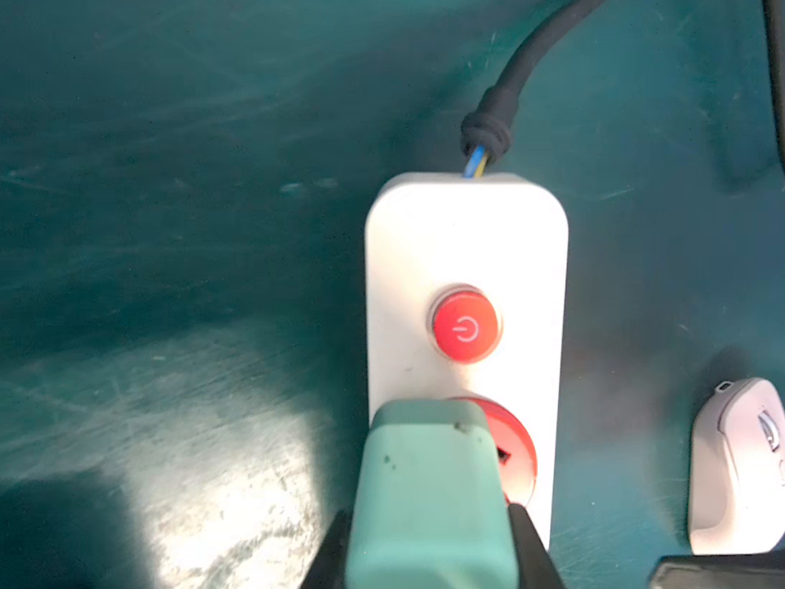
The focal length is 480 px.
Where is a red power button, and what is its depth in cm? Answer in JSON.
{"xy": [467, 317], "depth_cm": 10.3}
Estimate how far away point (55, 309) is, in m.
0.10
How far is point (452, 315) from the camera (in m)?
0.10
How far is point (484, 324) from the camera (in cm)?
10.3
